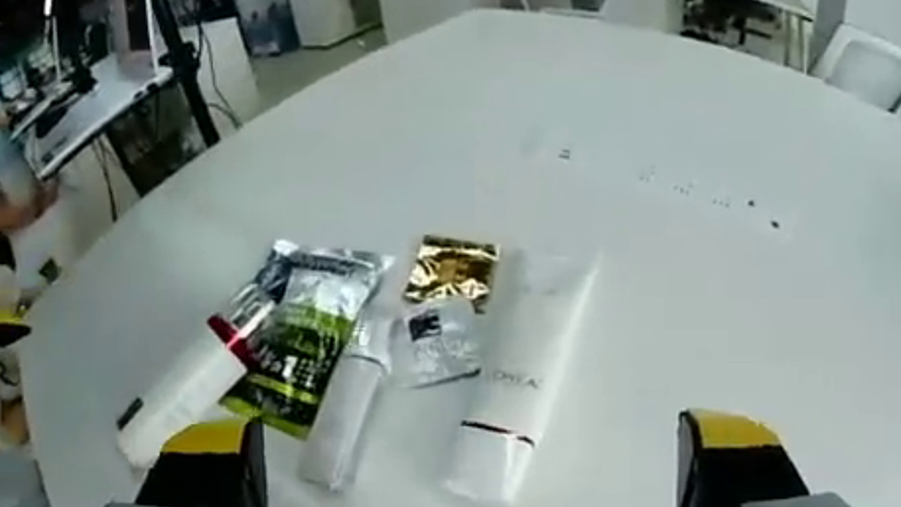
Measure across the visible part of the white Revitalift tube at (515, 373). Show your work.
Actual span ≈ 4.4 cm
Edges: (484, 364), (558, 386)
Span in pixels = √((558 − 484)² + (386 − 364)²) = 77 px
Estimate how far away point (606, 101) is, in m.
0.514
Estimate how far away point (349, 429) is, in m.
0.206
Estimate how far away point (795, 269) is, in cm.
28.2
